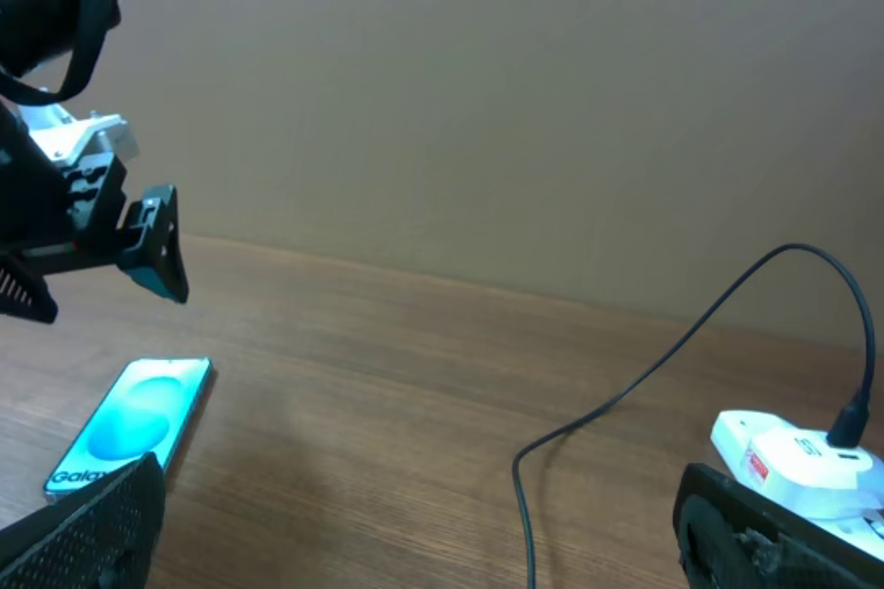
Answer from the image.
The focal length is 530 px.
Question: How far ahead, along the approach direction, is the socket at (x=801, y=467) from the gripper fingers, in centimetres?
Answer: 16.1 centimetres

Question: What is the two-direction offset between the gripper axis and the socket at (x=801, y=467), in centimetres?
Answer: right by 21.6 centimetres and down by 14.4 centimetres

